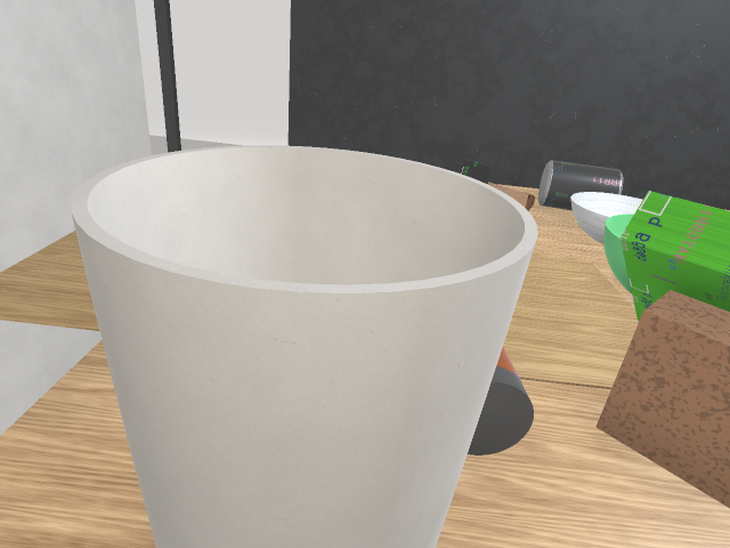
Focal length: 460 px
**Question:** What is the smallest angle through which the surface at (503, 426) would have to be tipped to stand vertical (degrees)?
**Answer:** 0 deg.

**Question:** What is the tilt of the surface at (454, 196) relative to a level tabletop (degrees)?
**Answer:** 88 deg.

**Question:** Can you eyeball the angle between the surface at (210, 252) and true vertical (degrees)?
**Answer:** 2 deg.

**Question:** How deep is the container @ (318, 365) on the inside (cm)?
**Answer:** 17 cm.

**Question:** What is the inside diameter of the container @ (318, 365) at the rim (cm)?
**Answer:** 12 cm.

